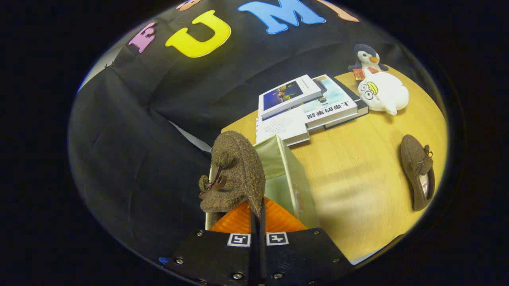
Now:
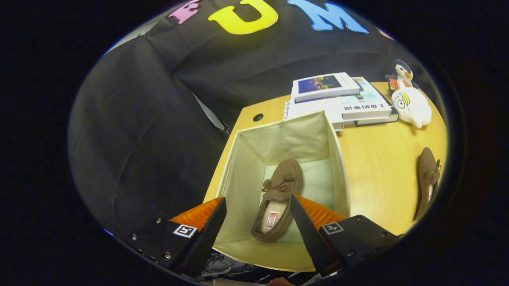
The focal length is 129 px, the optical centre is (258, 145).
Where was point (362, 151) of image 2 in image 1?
[334, 154]
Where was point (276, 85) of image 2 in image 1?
[246, 101]
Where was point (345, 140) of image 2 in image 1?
[315, 146]
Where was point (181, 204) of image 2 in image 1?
[190, 226]
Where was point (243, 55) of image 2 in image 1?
[207, 79]
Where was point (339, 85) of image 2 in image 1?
[300, 92]
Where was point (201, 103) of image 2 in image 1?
[183, 132]
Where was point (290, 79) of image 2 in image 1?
[258, 93]
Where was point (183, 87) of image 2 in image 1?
[162, 119]
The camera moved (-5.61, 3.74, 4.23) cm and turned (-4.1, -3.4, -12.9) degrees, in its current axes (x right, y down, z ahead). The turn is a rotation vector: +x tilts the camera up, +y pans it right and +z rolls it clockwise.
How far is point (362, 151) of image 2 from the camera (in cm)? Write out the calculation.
Match in image 1: (334, 154)
Lens distortion: too large to triangulate
Estimated depth ≈ 25.2 cm
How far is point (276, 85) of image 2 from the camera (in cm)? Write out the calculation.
Match in image 1: (246, 101)
Lens distortion: too large to triangulate
Estimated depth ≈ 57.1 cm
